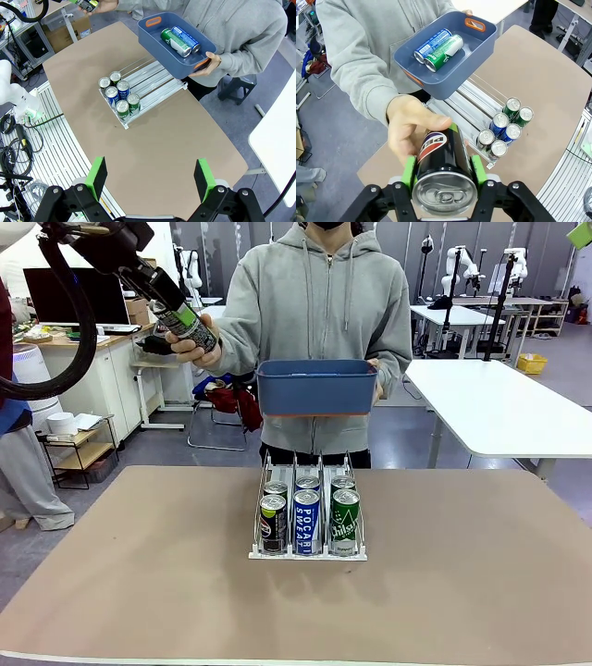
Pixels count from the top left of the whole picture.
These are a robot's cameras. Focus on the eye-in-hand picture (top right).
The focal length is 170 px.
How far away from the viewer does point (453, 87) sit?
1.438 feet

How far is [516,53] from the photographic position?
77.5 cm

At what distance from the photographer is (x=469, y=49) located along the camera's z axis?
50.5cm

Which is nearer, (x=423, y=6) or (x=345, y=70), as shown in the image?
(x=345, y=70)

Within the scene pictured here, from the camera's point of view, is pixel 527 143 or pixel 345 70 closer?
pixel 345 70

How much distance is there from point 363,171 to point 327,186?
140.9 centimetres

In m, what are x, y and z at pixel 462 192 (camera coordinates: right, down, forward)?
(0.013, 0.060, 0.115)

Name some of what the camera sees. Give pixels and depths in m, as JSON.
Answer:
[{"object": "dark can", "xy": [442, 159], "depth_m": 0.123}]

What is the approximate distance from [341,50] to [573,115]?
940mm

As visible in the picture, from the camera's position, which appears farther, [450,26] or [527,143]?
[527,143]

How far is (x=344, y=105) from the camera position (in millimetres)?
1855

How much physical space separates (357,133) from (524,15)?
3024 millimetres

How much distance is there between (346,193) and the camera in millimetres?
1400

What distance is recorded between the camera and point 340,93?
6.364 feet

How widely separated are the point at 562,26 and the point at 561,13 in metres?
0.489

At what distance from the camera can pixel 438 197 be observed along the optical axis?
115mm

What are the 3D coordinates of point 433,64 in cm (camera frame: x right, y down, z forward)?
(-3.1, -13.4, 45.4)

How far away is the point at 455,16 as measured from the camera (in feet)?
1.664
